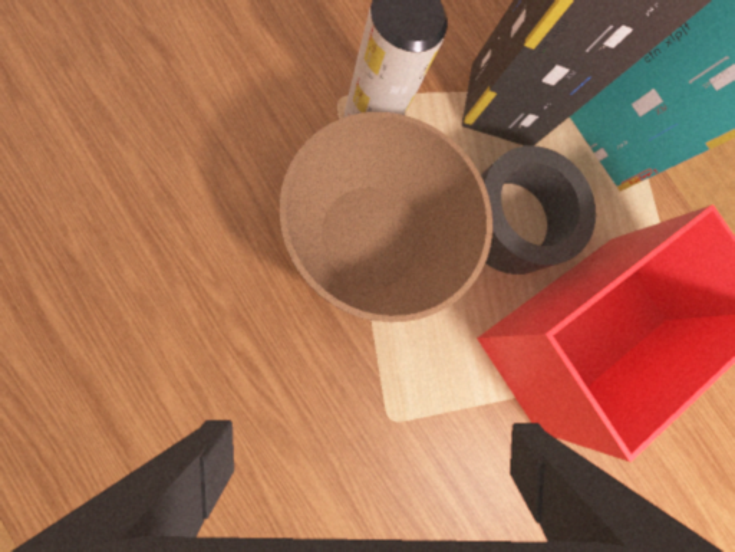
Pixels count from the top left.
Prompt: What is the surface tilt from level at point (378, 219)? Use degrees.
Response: 0

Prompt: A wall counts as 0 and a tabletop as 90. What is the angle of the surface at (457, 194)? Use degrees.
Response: 21

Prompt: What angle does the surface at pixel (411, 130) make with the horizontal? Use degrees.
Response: 80

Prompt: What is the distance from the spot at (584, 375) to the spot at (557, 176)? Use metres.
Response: 0.189

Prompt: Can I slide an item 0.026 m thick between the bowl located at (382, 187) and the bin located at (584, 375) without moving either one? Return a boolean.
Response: true

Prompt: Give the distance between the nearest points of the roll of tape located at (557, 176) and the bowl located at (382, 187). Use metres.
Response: 0.009

